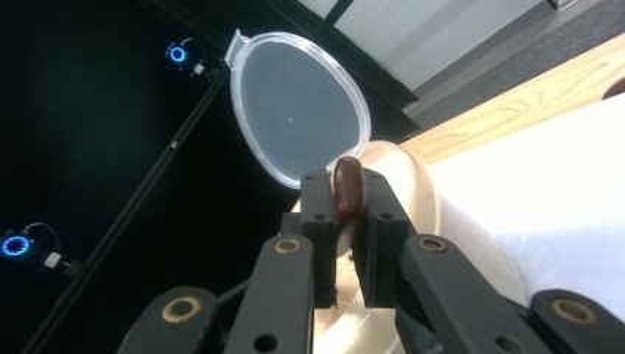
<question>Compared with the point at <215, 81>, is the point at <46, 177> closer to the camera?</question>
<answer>Yes.</answer>
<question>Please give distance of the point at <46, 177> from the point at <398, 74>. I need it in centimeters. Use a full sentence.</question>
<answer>The direct distance between the point at <46, 177> and the point at <398, 74> works out to 182 cm.</answer>
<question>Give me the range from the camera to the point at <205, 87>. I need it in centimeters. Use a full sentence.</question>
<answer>From the lens, the point at <205, 87> is about 140 cm away.</answer>
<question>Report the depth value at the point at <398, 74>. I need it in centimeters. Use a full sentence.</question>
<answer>The estimated depth of the point at <398, 74> from the camera is 200 cm.</answer>
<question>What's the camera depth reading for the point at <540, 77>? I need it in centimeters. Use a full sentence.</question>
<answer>The distance from the camera to the point at <540, 77> comes out to 38 cm.</answer>
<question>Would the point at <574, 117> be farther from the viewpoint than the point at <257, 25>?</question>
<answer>No.</answer>
